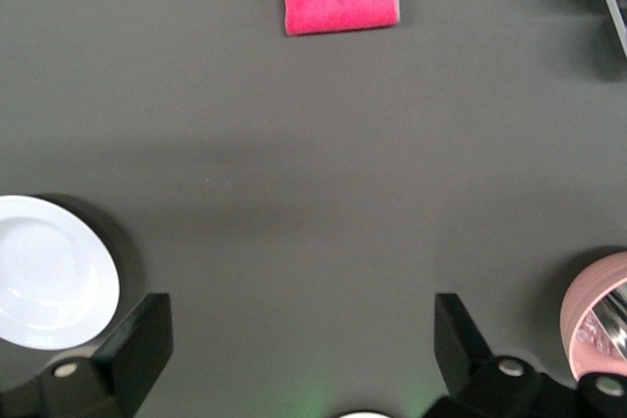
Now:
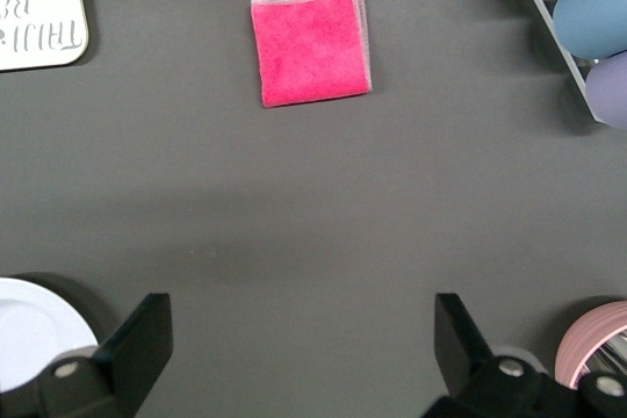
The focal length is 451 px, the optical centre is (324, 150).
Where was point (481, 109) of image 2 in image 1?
[511, 49]
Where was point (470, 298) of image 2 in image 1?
[480, 245]
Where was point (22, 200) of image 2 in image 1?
[39, 120]
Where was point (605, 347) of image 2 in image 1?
[612, 294]
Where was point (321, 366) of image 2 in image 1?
[329, 297]
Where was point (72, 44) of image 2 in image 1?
out of view
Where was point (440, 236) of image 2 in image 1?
[457, 177]
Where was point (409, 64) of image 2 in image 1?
out of view
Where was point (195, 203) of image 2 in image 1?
[212, 132]
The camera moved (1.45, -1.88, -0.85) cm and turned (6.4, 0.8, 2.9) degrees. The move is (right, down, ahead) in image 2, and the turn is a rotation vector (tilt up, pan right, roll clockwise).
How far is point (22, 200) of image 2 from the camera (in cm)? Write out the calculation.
Match in image 1: (39, 120)
Lens distortion: small
Corrected for the turn = (39, 120) rotated by (-6.4, -0.8, -2.9) degrees = (30, 185)
Shift in y = 185 − 200 = -15 px
Pixels from centre = 185 − 150 = 35 px
Depth = (focal length × move down − pixels from centre × move ahead) ÷ shift = (451 × (-1.88) − 35 × (-0.85)) ÷ (-15) = (-847.88 − (-29.75)) ÷ (-15) = -818.13 ÷ (-15) = 54.5 cm
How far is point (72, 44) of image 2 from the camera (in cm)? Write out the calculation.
Match in image 1: out of view, so can't triangulate
Depth by eye ≈ 50.1 cm
